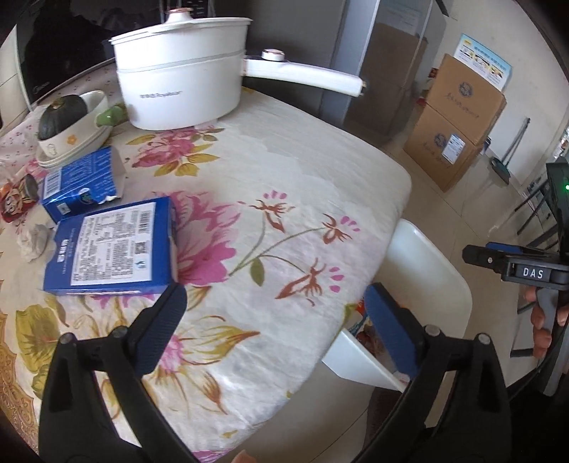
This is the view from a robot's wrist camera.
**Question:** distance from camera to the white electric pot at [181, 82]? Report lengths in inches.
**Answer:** 9.0 inches

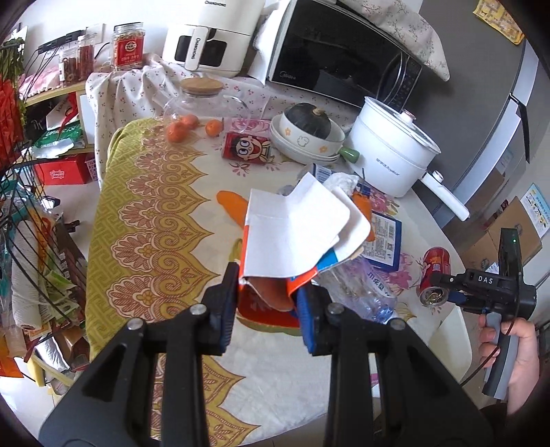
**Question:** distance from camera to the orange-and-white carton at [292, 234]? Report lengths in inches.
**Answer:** 4.7 inches

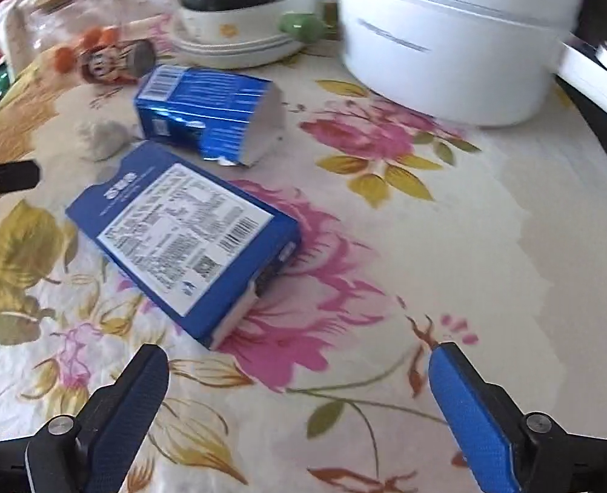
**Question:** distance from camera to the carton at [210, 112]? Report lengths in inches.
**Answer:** 10.2 inches

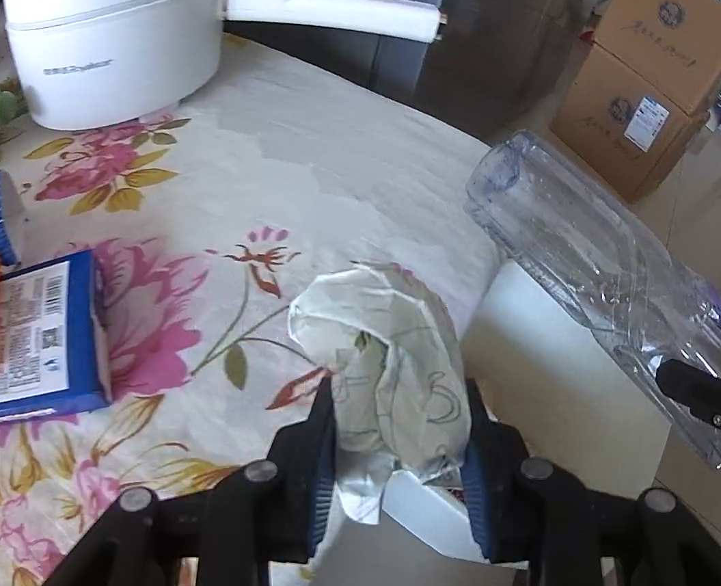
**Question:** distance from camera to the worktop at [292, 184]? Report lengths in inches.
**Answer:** 11.8 inches

